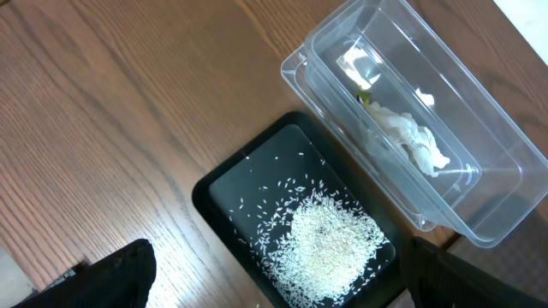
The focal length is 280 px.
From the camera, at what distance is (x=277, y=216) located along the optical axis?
15.31 inches

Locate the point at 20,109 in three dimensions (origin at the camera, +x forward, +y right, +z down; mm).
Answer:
(373, -347, -61)

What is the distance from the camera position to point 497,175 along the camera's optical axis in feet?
1.274

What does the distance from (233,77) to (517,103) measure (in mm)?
460

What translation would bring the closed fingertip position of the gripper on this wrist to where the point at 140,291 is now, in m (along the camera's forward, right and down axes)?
(-0.009, -0.042, 0.009)

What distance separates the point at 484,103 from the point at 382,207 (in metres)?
0.185

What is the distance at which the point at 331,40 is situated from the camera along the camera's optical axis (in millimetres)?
383

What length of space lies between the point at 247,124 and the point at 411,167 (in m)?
0.220

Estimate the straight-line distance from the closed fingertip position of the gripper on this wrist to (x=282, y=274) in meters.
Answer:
0.315

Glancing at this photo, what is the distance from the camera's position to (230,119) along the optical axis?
39.9 cm

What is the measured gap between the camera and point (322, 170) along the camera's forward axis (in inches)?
15.84

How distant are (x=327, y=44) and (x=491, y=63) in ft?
0.956

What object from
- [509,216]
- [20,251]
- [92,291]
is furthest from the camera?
[20,251]

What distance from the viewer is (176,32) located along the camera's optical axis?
404 millimetres

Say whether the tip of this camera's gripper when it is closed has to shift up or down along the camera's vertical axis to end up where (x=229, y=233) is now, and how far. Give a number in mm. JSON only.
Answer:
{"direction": "down", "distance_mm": 75}

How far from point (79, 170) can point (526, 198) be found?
1.870 feet

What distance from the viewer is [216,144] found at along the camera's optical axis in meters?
0.393

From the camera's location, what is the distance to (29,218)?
36.1cm

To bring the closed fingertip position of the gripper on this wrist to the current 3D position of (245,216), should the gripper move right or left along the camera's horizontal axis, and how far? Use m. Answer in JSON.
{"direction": "left", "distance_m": 0.042}

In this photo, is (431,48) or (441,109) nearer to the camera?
(431,48)

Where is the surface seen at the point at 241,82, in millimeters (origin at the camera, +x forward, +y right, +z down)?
(406, -50, -105)

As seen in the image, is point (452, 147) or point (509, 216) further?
point (452, 147)

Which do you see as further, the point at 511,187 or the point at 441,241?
the point at 441,241

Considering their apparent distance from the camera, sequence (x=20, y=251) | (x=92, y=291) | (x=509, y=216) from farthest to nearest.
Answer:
(x=20, y=251), (x=509, y=216), (x=92, y=291)

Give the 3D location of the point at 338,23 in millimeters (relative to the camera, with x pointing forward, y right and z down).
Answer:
(349, 79, -165)

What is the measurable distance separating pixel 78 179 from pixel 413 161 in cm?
45.3

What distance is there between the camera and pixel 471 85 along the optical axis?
0.338 m
